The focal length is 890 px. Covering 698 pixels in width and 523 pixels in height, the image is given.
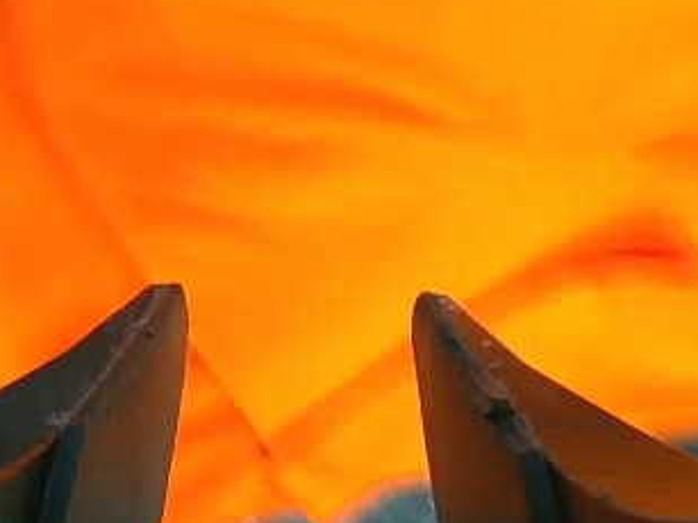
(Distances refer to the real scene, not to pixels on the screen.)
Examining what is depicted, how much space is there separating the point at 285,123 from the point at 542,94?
92 mm

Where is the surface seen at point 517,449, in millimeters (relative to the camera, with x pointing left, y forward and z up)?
(-16, 85, -17)

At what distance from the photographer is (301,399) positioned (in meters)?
0.294

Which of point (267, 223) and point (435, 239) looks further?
point (435, 239)

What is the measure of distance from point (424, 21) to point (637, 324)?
0.144 meters

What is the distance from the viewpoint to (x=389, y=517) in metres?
0.338

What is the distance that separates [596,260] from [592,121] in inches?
1.90

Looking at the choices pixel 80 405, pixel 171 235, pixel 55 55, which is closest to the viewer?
pixel 80 405

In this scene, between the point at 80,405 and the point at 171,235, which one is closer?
the point at 80,405

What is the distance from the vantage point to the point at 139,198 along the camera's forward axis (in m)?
0.252

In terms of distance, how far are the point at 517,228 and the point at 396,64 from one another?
0.231ft

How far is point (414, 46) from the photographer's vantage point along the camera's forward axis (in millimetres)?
274

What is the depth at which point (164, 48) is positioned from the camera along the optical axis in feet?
0.798

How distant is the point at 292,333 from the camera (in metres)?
0.283

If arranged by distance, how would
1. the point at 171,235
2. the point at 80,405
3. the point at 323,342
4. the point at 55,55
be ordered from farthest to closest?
the point at 323,342 > the point at 171,235 > the point at 55,55 > the point at 80,405

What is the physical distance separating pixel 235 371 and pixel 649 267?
0.154 meters

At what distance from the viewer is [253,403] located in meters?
0.287

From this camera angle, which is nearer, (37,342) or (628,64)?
(37,342)

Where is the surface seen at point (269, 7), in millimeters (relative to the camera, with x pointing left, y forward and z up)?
(23, 253, 74)

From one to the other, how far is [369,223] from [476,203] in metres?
0.038

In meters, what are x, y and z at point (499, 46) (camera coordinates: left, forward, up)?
(-0.049, 0.286, 0.070)

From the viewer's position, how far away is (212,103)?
251mm

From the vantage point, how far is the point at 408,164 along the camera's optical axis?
281 mm
